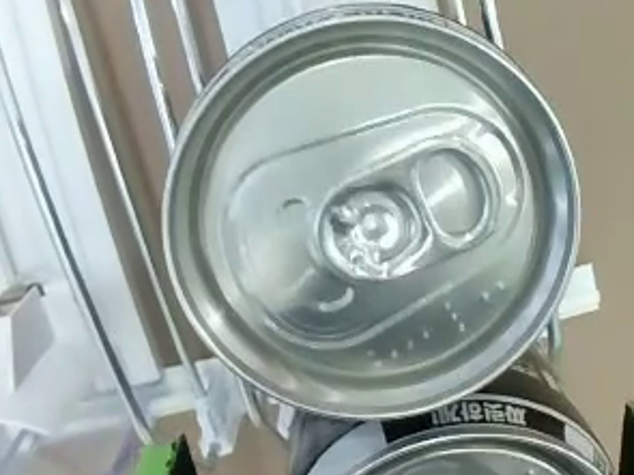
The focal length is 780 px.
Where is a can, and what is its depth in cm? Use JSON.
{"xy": [370, 192], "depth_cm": 10.0}
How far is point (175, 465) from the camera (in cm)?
12.9
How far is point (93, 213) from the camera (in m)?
0.240
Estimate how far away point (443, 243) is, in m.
0.101
